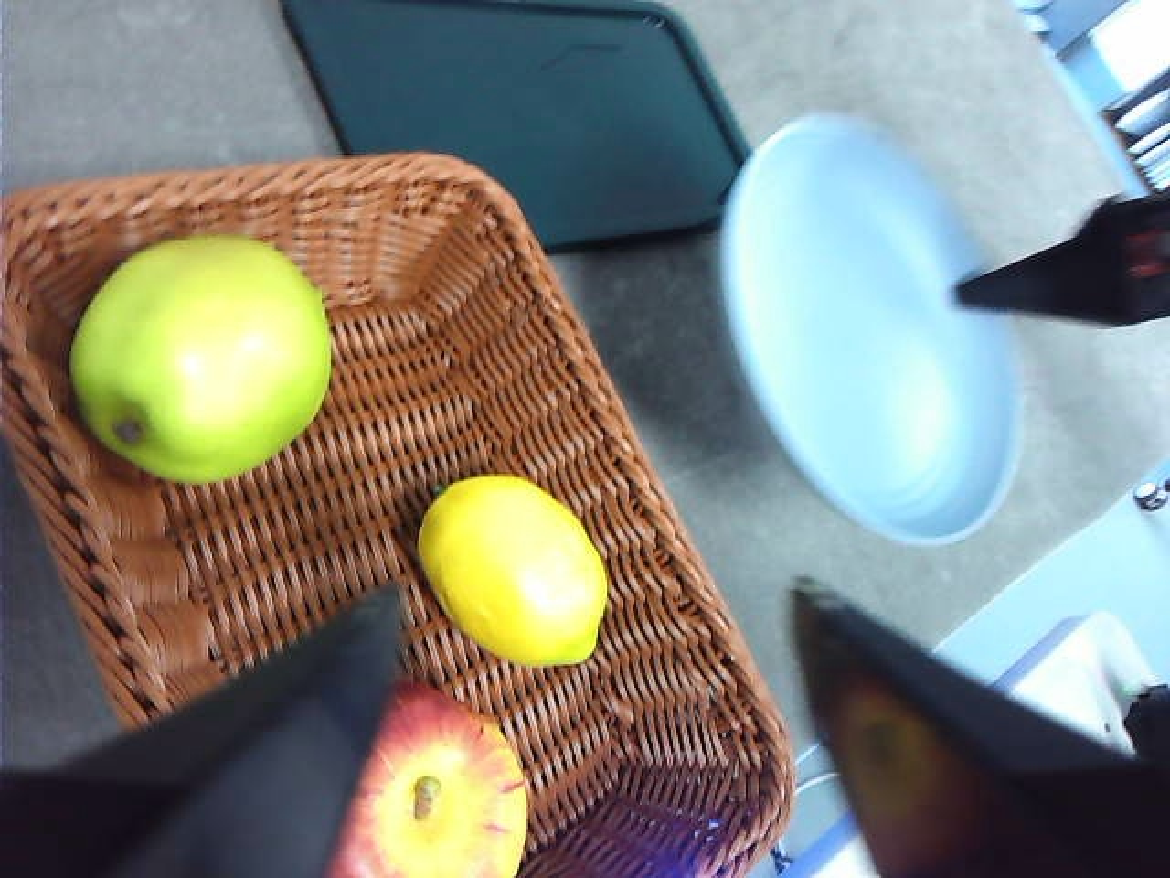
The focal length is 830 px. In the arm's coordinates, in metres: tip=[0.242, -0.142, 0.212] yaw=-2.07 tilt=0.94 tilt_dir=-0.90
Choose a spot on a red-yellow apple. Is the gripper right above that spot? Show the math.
Red-yellow apple: pixel (430, 798)
Spot straight below the gripper: (327, 757)
Offset right in the image ~ 0.014 m
Offset up in the image ~ -0.019 m
Image right, in the arm's axes = (cos(yaw), sin(yaw)) = (cos(-2.07), sin(-2.07)) = (-0.479, -0.878)
Image up, in the arm's axes = (-sin(yaw), cos(yaw)) = (0.878, -0.479)
Move = offset right * image right + offset up * image up = 0.014 * (-0.479, -0.878) + (-0.019) * (0.878, -0.479) = (-0.023, -0.003) m
Target = tip + move = (0.242, -0.142) + (-0.023, -0.003) = (0.219, -0.145) m
Length of the move = sqrt((-0.023)**2 + (-0.003)**2) = 0.023 m
Lined up (within 0.02 m)? 0.023 >= 0.02, so no
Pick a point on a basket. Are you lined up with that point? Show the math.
Basket: pixel (604, 478)
Spot straight below the gripper: (327, 757)
Offset right in the image ~ 0.081 m
Offset up in the image ~ 0.104 m
Image right, in the arm's axes = (cos(yaw), sin(yaw)) = (cos(-2.07), sin(-2.07)) = (-0.479, -0.878)
Image up, in the arm's axes = (-sin(yaw), cos(yaw)) = (0.878, -0.479)
Move = offset right * image right + offset up * image up = 0.081 * (-0.479, -0.878) + 0.104 * (0.878, -0.479) = (0.053, -0.121) m
Target = tip + move = (0.242, -0.142) + (0.053, -0.121) = (0.295, -0.263) m
Length of the move = sqrt(0.053**2 + (-0.121)**2) = 0.132 m
Lined up (within 0.02 m)? 0.132 >= 0.02, so no
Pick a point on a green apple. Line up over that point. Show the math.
Green apple: pixel (202, 357)
Spot straight below the gripper: (327, 757)
Offset right in the image ~ -0.068 m
Offset up in the image ~ 0.097 m
Image right, in the arm's axes = (cos(yaw), sin(yaw)) = (cos(-2.07), sin(-2.07)) = (-0.479, -0.878)
Image up, in the arm's axes = (-sin(yaw), cos(yaw)) = (0.878, -0.479)
Move = offset right * image right + offset up * image up = -0.068 * (-0.479, -0.878) + 0.097 * (0.878, -0.479) = (0.118, 0.013) m
Target = tip + move = (0.242, -0.142) + (0.118, 0.013) = (0.360, -0.129) m
Length of the move = sqrt(0.118**2 + 0.013**2) = 0.119 m
Lined up before moving (within 0.02 m)? 0.119 >= 0.02, so no
